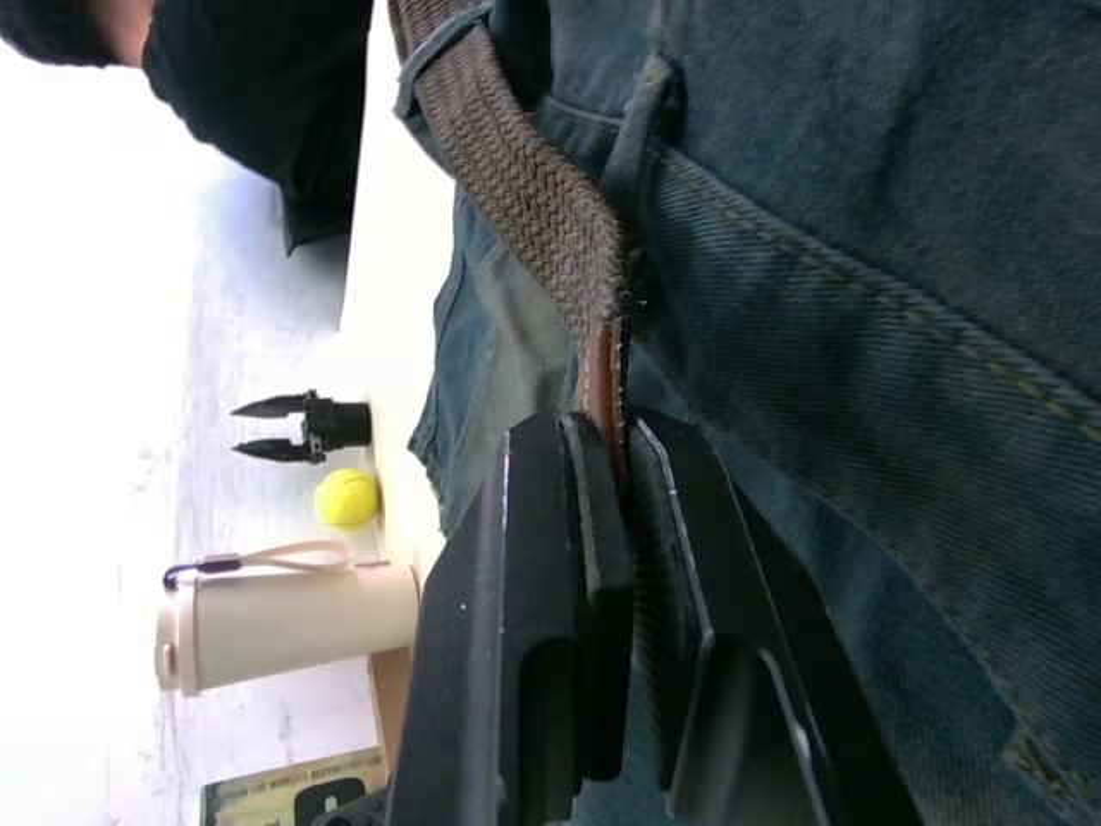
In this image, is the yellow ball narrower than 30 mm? no
